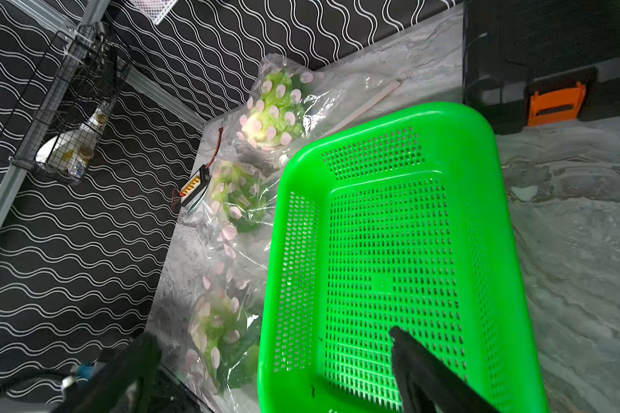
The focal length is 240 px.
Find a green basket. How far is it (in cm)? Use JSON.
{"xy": [395, 249], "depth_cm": 34.5}
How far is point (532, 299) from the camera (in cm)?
24.9
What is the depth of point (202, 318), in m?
0.450
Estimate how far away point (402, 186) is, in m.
0.368
